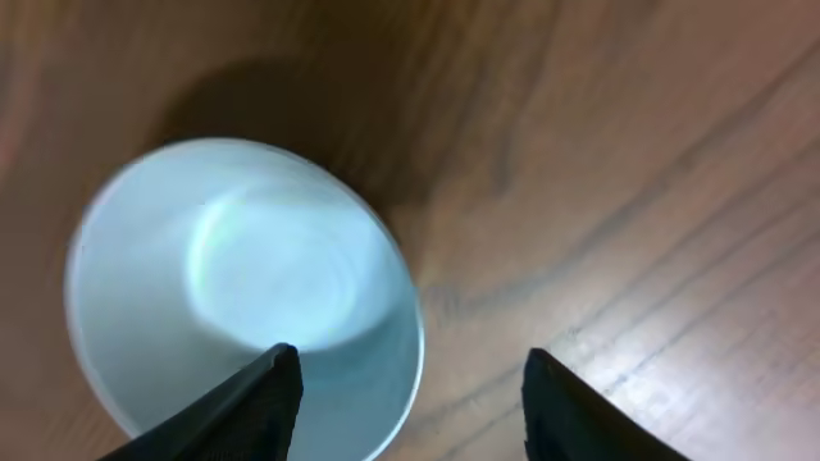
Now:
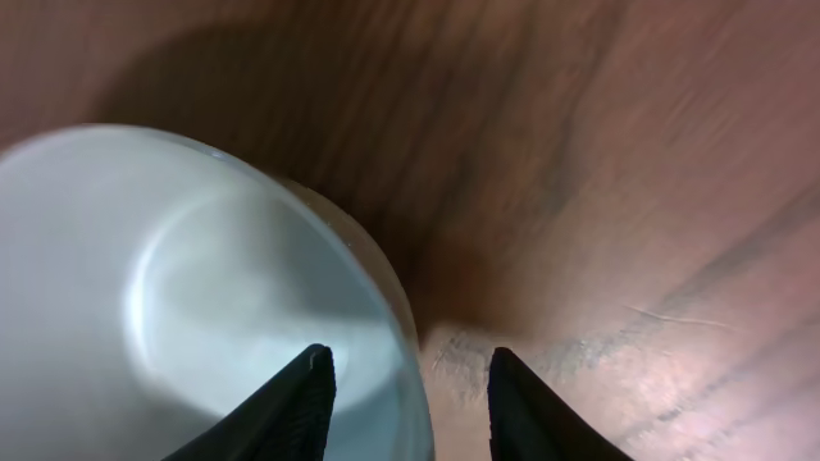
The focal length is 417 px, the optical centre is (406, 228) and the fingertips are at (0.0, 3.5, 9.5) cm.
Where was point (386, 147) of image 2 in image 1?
[386, 149]
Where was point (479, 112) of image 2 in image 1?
[449, 126]
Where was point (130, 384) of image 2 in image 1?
[186, 321]
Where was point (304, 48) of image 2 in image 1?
[326, 78]
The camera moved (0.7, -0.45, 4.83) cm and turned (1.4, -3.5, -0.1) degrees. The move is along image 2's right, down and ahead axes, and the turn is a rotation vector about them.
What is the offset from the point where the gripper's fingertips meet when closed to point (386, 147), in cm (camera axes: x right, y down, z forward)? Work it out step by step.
Match in image 1: (386, 149)
Lens distortion: small
With the camera's turn undone = (386, 149) rotated by (-1.4, 3.5, 0.1) degrees = (412, 160)
Disparity in x = 412 - 386 = 26 px
Pixels from centre = 412 - 406 = 6 px
Depth = (focal length * move right - pixels from centre * move ahead) / disparity = (417 * 0.7 - 6 * 4.83) / 26 = (291.9 - 28.98) / 26 = 262.92 / 26 = 10.1 cm
Right of the camera = (x - centre x) * depth / focal length = (386 - 406) * 10.1 / 417 = -0.5 cm
Down from the camera = (y - centre y) * depth / focal length = (147 - 228) * 10.1 / 417 = -2.0 cm
Offset = (right, down, depth) - fingertips = (-0.5, -2.0, 10.1) - (0.0, 3.5, 9.5) = (-0.5, -5.5, 0.6) cm
Between the fingers? no
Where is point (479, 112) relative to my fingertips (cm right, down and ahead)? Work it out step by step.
Match in image 1: (449, 126)
Lens distortion: small
With the camera's turn undone = (449, 126) rotated by (-1.4, 3.5, 0.1) degrees = (475, 136)
Disparity in y = 136 - 112 = 24 px
Pixels from centre = 136 - 228 = -92 px
Depth = (focal length * move down - pixels from centre * move ahead) / disparity = (417 * (-0.45) - (-92) * 4.83) / 24 = (-187.65 - (-444.36)) / 24 = 256.71 / 24 = 10.7 cm
Right of the camera = (x - centre x) * depth / focal length = (479 - 406) * 10.7 / 417 = 1.9 cm
Down from the camera = (y - centre y) * depth / focal length = (112 - 228) * 10.7 / 417 = -3.0 cm
Offset = (right, down, depth) - fingertips = (1.9, -3.0, 10.7) - (0.0, 3.5, 9.5) = (1.9, -6.5, 1.2) cm
Between the fingers? no
